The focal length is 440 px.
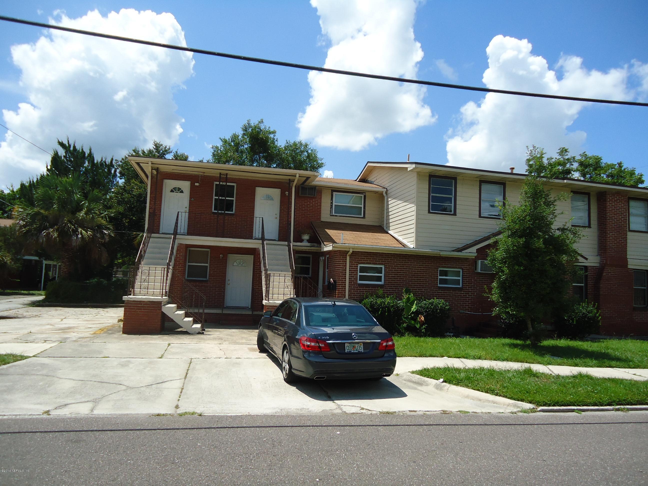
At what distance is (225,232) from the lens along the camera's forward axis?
18.2m

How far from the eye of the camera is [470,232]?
17.4m

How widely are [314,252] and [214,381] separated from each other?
11.3 metres

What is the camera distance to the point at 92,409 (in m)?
6.14

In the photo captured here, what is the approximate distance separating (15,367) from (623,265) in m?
20.7

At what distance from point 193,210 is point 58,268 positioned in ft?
67.4

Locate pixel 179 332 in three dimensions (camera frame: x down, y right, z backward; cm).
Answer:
(270, -436, -1341)

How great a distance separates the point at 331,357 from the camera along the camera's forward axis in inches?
284

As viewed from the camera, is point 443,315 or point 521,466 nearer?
point 521,466

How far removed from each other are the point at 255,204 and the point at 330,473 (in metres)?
15.2

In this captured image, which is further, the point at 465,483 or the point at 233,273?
the point at 233,273

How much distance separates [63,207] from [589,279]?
25121 millimetres

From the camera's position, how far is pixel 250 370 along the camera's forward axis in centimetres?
880

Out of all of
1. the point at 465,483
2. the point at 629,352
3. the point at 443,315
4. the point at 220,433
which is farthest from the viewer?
the point at 443,315

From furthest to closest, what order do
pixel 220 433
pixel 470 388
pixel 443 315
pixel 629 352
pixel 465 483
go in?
1. pixel 443 315
2. pixel 629 352
3. pixel 470 388
4. pixel 220 433
5. pixel 465 483

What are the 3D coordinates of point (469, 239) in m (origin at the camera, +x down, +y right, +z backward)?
(-0.13, 5.67, -17.36)

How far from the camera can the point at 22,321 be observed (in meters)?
15.8

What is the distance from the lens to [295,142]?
3588 cm

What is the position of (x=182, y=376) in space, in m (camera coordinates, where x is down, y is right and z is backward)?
(2.44, -2.58, -8.09)

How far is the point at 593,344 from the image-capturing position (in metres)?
13.5

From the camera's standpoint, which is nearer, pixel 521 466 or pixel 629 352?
pixel 521 466

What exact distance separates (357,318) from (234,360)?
10.3 feet

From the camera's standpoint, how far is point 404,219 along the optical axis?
695 inches
